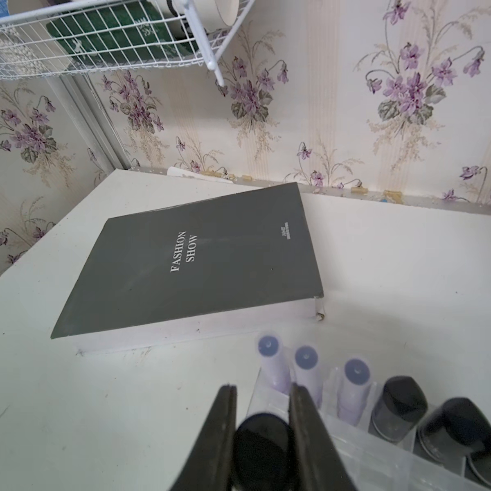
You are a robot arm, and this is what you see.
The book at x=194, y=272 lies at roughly 29.4 cm from the camera.
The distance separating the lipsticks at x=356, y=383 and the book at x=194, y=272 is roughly 19.7 cm.
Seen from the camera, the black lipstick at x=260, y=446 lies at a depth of 7.4 cm.
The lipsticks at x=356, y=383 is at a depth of 13.9 cm.
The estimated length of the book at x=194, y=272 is 26.9 cm.
